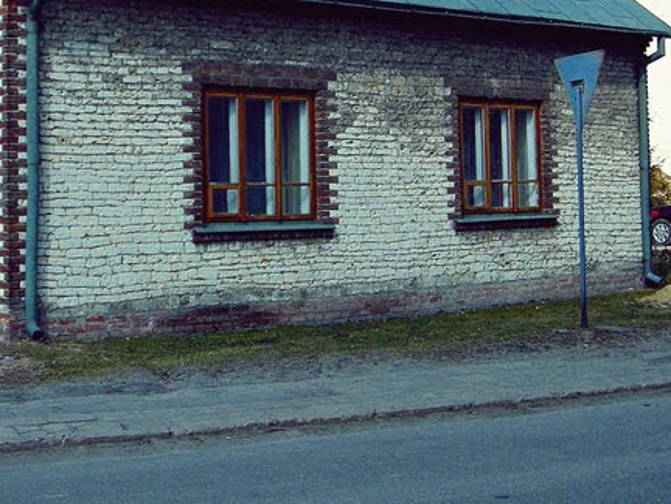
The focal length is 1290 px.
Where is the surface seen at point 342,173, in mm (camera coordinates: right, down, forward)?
(83, -964, 15757)

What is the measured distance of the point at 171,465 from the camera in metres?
8.15

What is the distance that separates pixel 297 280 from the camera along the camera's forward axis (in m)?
15.4

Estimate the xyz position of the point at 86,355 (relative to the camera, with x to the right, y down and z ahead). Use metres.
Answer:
(-2.45, 1.01, 12.72)

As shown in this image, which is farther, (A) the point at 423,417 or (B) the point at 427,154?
(B) the point at 427,154

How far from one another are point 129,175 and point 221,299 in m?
1.83

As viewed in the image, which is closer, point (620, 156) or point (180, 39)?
point (180, 39)

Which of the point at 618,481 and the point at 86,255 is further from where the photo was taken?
the point at 86,255

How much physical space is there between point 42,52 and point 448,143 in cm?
585

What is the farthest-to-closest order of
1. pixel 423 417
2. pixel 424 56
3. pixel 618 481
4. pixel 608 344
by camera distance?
1. pixel 424 56
2. pixel 608 344
3. pixel 423 417
4. pixel 618 481

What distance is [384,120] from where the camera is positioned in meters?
16.2

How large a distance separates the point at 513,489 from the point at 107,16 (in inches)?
327

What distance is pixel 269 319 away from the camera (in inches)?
596

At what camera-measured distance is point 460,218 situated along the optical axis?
1706cm

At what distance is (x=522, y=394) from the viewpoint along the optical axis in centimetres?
1059

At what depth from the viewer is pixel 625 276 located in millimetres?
19282

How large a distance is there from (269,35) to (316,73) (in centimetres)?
78

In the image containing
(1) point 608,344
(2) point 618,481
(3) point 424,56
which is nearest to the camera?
(2) point 618,481

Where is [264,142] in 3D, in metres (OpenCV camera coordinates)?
(-0.84, -1.30, 15.25)

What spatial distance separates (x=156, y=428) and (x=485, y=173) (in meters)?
9.25

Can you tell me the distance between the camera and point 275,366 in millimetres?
12132

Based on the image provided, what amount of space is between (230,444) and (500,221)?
920 centimetres

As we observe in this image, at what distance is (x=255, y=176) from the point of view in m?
15.2
